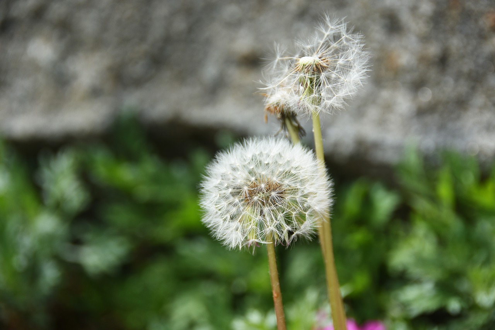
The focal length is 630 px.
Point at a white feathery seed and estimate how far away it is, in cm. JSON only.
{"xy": [264, 192], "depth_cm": 20.5}
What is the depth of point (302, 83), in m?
0.205
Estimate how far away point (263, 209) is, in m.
0.204
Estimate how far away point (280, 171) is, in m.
0.211
